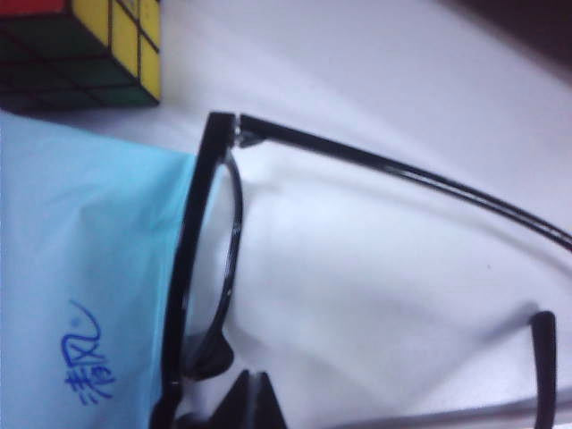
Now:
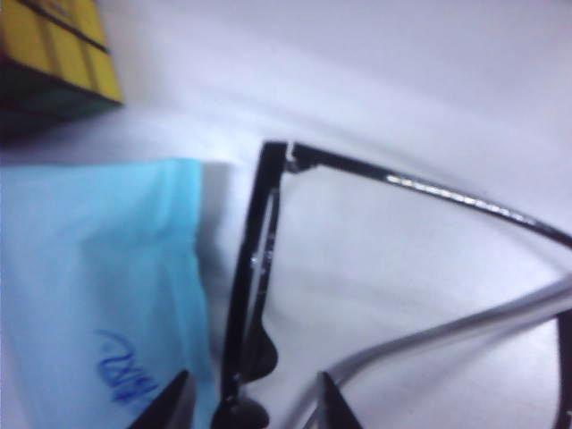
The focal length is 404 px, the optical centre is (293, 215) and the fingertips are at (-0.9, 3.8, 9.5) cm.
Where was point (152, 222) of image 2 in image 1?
[158, 211]
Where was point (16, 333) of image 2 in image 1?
out of view
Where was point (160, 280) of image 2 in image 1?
[149, 271]
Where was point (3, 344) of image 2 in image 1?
out of view
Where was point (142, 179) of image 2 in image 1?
[156, 163]
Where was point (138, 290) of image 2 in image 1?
[125, 273]
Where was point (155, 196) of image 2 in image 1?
[166, 186]
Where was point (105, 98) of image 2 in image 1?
[145, 89]
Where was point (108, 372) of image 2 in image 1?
[69, 349]
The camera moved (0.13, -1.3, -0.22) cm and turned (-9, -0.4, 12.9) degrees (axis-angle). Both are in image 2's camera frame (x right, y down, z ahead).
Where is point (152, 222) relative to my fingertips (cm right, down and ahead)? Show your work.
In image 1: (158, 211)
Lens distortion: small
Corrected for the turn = (158, 211) rotated by (9, 0.4, -12.9) degrees = (155, 178)
Shift in y = 178 − 222 = -44 px
Pixels from centre = 178 − 215 = -37 px
Depth = (focal length × move down − pixels from centre × move ahead) / shift = (404 × (-1.3) − (-37) × (-0.22)) / (-44) = (-525.2 − 8.14) / (-44) = -533.34 / (-44) = 12.1 cm
Right of the camera = (x − centre x) × depth / focal length = (152 − 293) × 12.1 / 404 = -4.2 cm
Down from the camera = (y − centre y) × depth / focal length = (222 − 215) × 12.1 / 404 = 0.2 cm
Offset = (right, down, depth) − fingertips = (-4.2, 0.2, 12.1) − (-0.9, 3.8, 9.5) = (-3.3, -3.6, 2.6) cm
Is that point where the fingertips would close? no
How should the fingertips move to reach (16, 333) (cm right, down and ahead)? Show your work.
In image 1: out of view, so can't triangulate
Estimated depth ≈ 11.2 cm
Right of the camera = (x − centre x) × depth / focal length = (16 − 293) × 11.2 / 404 = -7.7 cm
Down from the camera = (y − centre y) × depth / focal length = (333 − 215) × 11.2 / 404 = 3.3 cm
Offset = (right, down, depth) − fingertips = (-7.7, 3.3, 11.2) − (-0.9, 3.8, 9.5) = (-6.8, -0.5, 1.7) cm
Is that point where the fingertips would close? no
